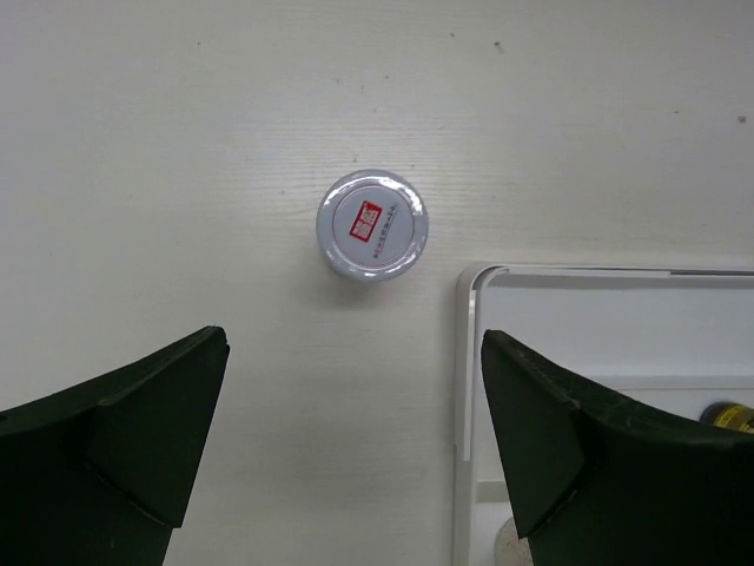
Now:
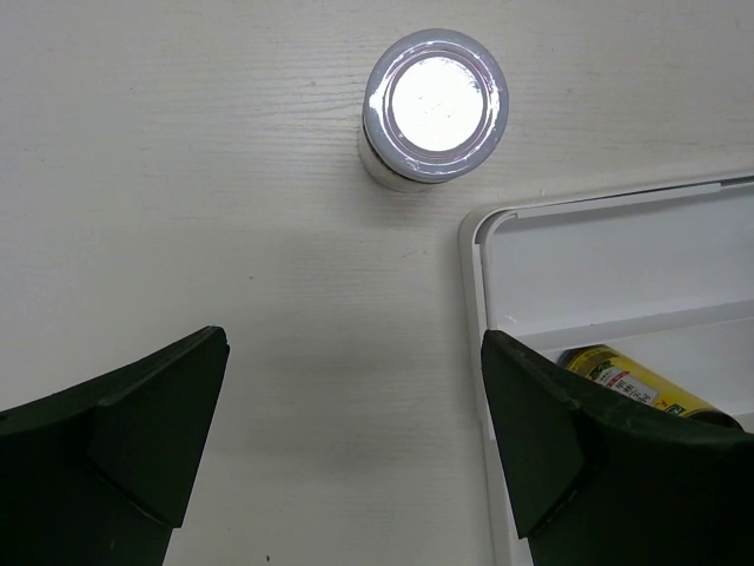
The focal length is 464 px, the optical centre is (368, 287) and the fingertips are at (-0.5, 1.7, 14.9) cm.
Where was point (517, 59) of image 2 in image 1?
[450, 173]
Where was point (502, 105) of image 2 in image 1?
[422, 225]
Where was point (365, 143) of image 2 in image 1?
[320, 248]
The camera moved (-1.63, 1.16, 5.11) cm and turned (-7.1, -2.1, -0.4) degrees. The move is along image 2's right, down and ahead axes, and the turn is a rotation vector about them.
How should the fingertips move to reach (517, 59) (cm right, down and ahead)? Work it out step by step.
In image 1: (450, 173)
Lens distortion: small
With the camera's turn undone = (450, 173) rotated by (7.1, 2.1, 0.4) degrees = (472, 109)
Shift in y = 109 − 59 = 50 px
Pixels from centre = 109 − 287 = -178 px
Depth = (focal length × move down − pixels from centre × move ahead) / shift = (464 × 1.16 − (-178) × 5.11) / 50 = (538.24 − (-909.58)) / 50 = 1447.82 / 50 = 29.0 cm
Right of the camera ≈ 9.5 cm
Down from the camera ≈ -14.4 cm
Offset = (right, down, depth) − fingertips = (9.5, -14.4, 29.0) − (-0.5, 1.7, 14.9) = (10.0, -16.1, 14.1) cm
Would closing now pinch that exact spot? no
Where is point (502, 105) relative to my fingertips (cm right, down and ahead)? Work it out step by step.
In image 1: (422, 225)
Lens distortion: small
With the camera's turn undone = (422, 225) rotated by (7.1, 2.1, 0.4) degrees = (442, 165)
Shift in x = 442 − 502 = -60 px
Pixels from centre = 442 − 368 = 74 px
Depth = (focal length × move right − pixels from centre × move ahead) / shift = (464 × (-1.63) − 74 × 5.11) / (-60) = (-756.32 − 378.14) / (-60) = -1134.46 / (-60) = 18.9 cm
Right of the camera = (x − centre x) × depth / focal length = (502 − 368) × 18.9 / 464 = 5.5 cm
Down from the camera = (y − centre y) × depth / focal length = (105 − 287) × 18.9 / 464 = -7.4 cm
Offset = (right, down, depth) − fingertips = (5.5, -7.4, 18.9) − (-0.5, 1.7, 14.9) = (6.0, -9.1, 4.0) cm
Would closing now pinch that exact spot? no
